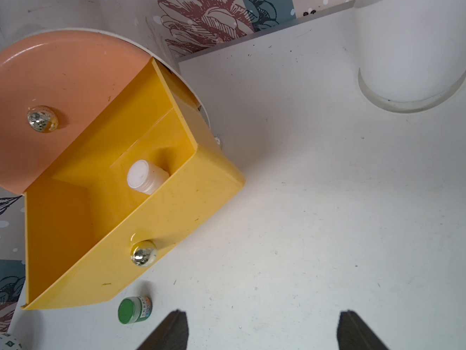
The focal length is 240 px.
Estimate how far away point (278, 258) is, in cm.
31.0
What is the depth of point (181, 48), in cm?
54.8
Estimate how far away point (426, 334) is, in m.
0.229
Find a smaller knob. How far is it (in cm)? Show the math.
Position in the image: (41, 116)
Edges: (42, 106), (42, 132)
Apparent size = 132 − 106 = 26 px
True size ≈ 2.3 cm
Depth = focal length × true size / apparent size = 240 × 2.3 / 26 = 21.2 cm
